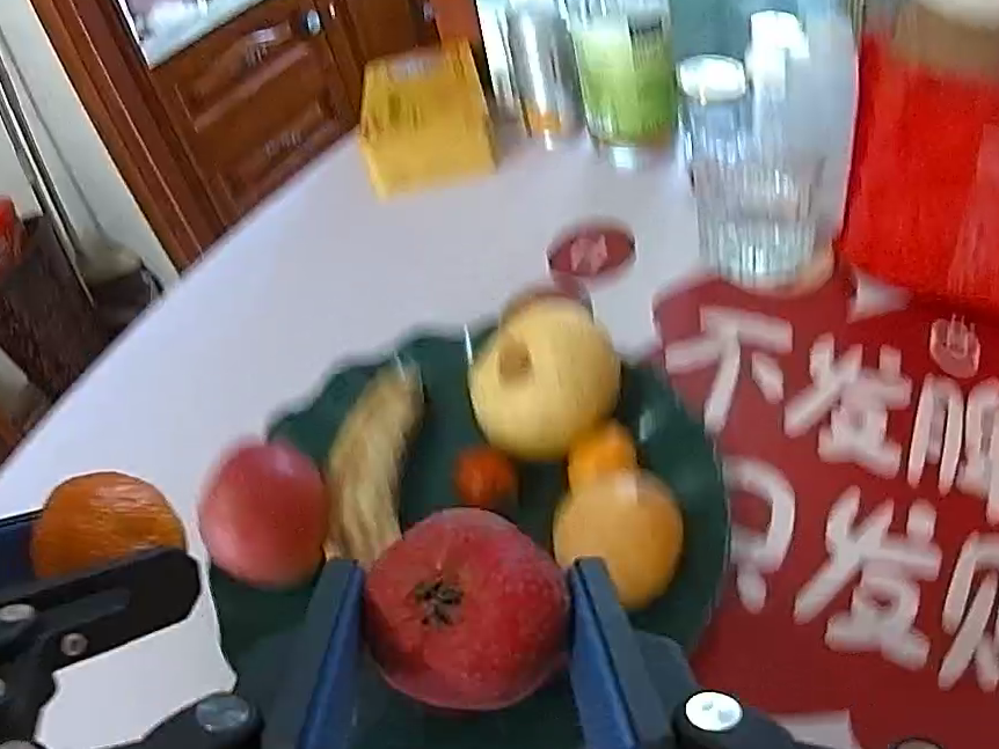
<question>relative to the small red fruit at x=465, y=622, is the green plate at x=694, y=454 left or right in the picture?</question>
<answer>Right.</answer>
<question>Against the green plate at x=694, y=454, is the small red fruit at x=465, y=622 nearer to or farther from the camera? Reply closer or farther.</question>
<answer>Closer.</answer>
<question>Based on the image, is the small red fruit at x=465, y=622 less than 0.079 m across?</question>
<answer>Yes.</answer>
